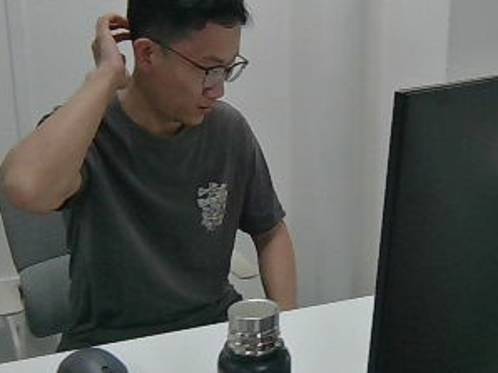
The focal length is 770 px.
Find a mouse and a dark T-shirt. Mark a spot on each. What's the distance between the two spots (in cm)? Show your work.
Mouse: pixel (89, 370), depth: about 101.7 cm
Dark T-shirt: pixel (159, 208), depth: about 143.2 cm
Offset across the image: about 21.6 cm
Depth offset = 143.2 - 101.7 = 41.5 cm
Straight-line distance = sqrt(offset across the image^2 + depth offset^2) = sqrt(21.6^2 + 41.5^2) = 46.8 cm
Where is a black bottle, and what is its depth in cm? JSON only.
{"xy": [256, 362], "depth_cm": 70.7}
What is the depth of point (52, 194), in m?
1.224
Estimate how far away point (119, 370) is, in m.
1.024
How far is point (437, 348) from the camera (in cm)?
62.3
